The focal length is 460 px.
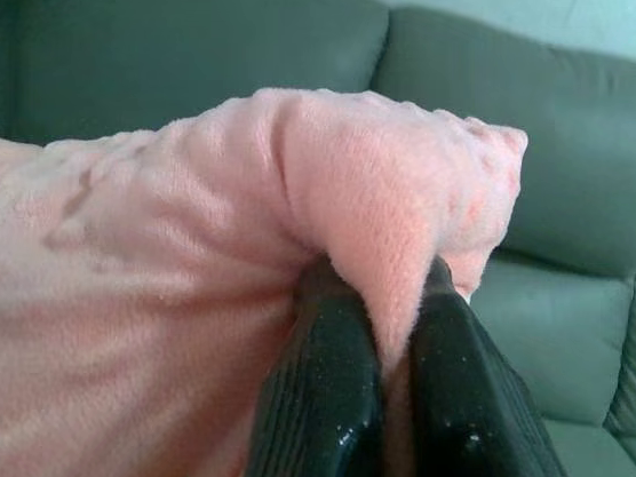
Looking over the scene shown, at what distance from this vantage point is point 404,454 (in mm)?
61

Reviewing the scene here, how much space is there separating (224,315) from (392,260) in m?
0.042

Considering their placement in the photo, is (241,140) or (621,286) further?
(621,286)

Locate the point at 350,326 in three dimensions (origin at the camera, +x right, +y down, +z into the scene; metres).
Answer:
(0.004, 0.012, 0.064)

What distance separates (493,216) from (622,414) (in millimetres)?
948

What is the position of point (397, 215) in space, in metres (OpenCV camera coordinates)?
(0.012, -0.003, 0.071)

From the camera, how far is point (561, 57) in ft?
2.581

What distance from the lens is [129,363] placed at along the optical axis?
0.088 m

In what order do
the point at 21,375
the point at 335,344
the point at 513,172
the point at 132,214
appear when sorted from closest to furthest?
the point at 335,344 < the point at 21,375 < the point at 132,214 < the point at 513,172

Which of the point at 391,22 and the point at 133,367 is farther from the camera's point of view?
the point at 391,22

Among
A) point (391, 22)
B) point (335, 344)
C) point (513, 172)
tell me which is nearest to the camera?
point (335, 344)

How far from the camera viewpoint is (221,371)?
8.9 cm

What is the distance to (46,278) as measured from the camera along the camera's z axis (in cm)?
9.9

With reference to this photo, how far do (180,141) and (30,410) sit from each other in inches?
2.54

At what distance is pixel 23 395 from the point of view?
8.3 centimetres

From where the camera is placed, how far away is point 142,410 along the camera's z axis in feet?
0.275

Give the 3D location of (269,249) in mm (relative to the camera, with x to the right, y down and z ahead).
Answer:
(-10, 2, 95)

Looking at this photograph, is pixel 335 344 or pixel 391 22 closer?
pixel 335 344

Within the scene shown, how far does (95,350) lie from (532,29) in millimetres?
1067

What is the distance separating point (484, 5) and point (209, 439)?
1.046m

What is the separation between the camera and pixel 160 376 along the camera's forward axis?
0.087m

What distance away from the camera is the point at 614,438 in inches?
32.36

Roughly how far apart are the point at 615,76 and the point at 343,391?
93.5cm
